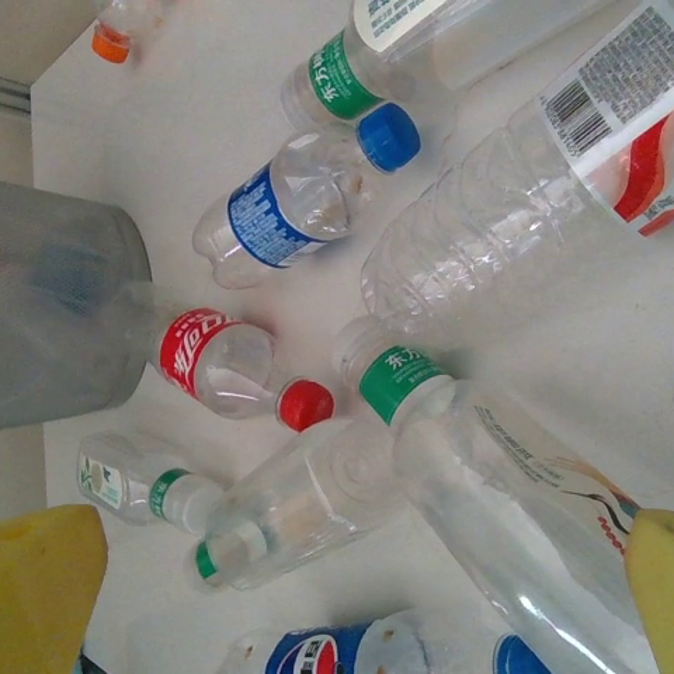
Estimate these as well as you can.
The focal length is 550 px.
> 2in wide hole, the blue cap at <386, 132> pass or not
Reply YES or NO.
YES
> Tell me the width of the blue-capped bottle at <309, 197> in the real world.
2.2in
